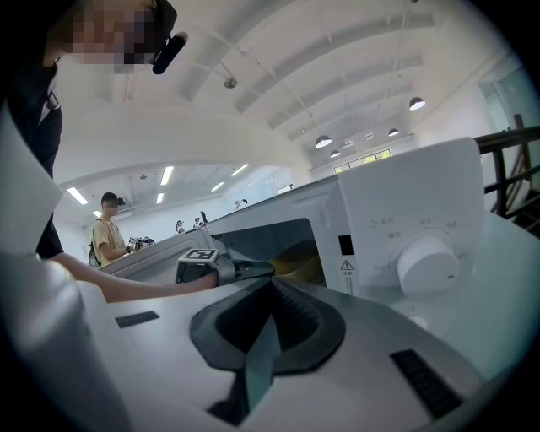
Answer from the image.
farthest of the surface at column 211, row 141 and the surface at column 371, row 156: the surface at column 371, row 156
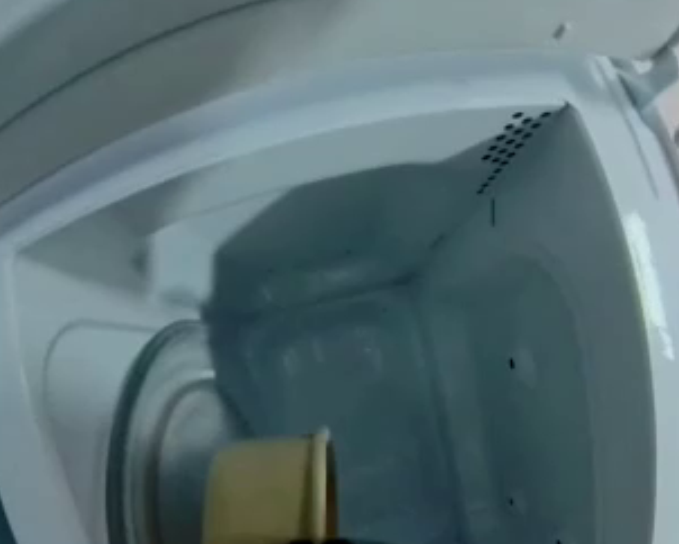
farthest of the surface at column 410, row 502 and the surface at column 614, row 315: the surface at column 410, row 502
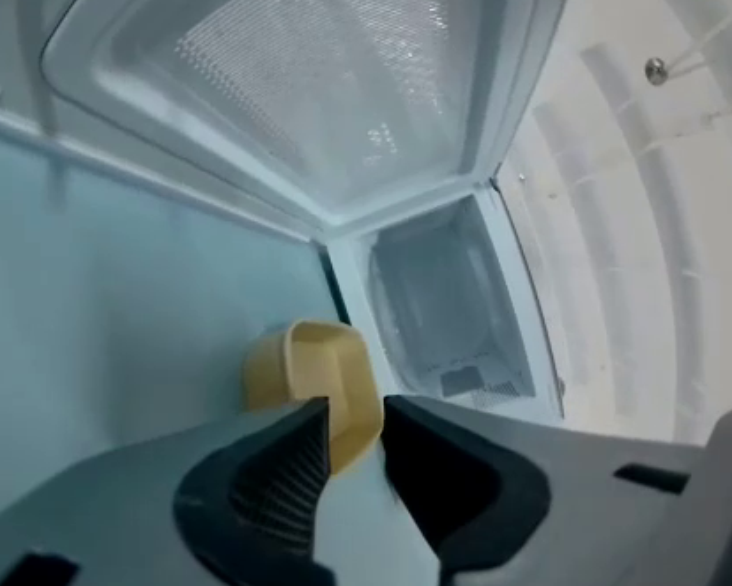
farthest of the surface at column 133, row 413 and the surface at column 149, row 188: the surface at column 149, row 188
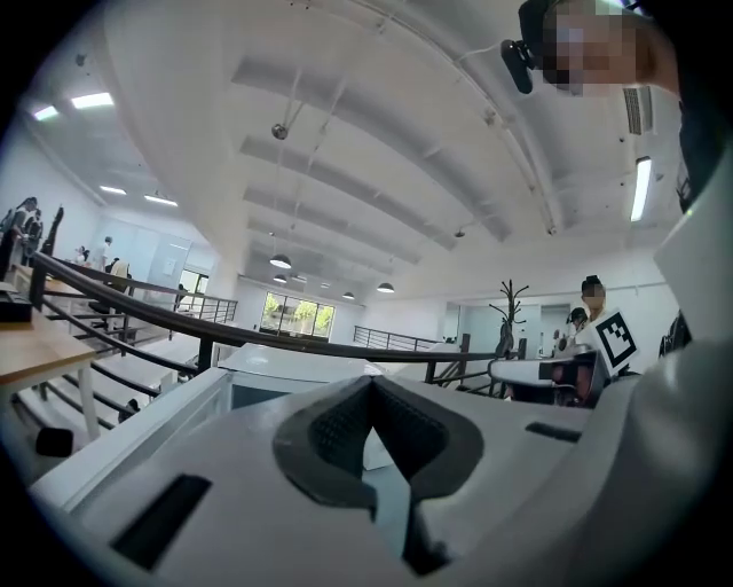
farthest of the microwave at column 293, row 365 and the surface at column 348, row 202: the surface at column 348, row 202
